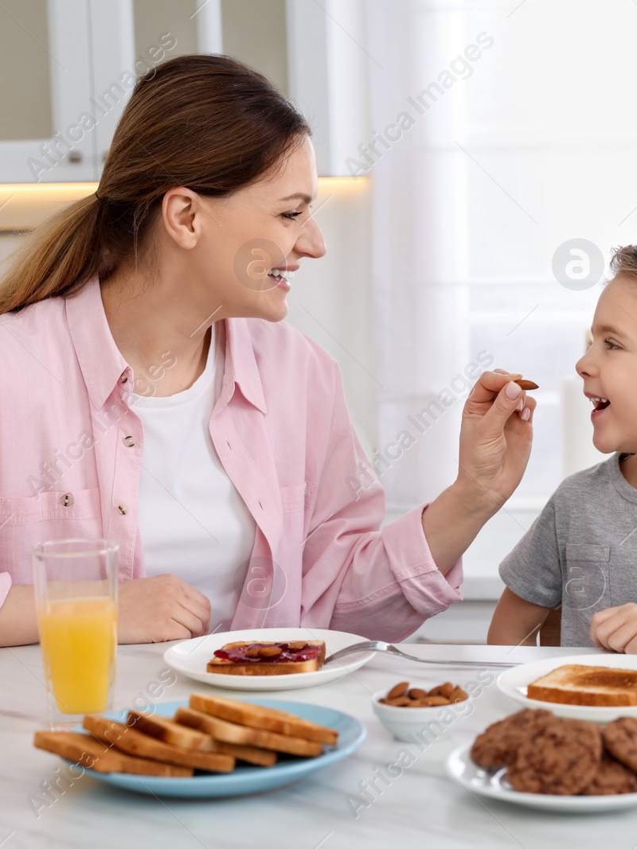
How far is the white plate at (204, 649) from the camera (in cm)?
110.2
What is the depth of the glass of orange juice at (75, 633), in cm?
93.2
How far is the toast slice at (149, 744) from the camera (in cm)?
76.8
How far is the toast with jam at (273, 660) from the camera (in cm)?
106.1
